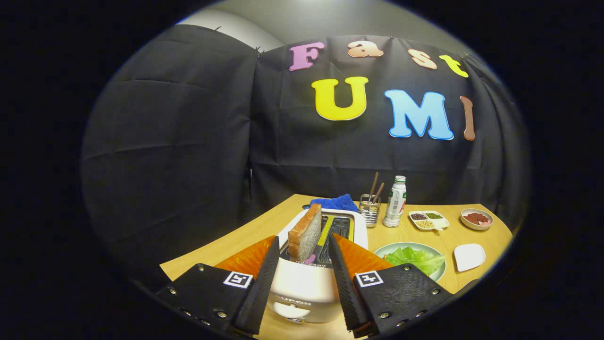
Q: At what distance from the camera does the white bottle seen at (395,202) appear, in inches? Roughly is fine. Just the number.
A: 18
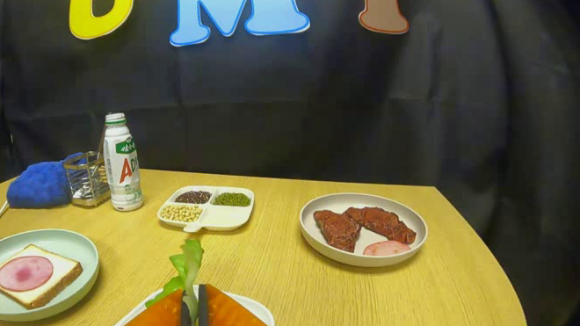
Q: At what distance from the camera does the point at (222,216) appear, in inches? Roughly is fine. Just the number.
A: 18
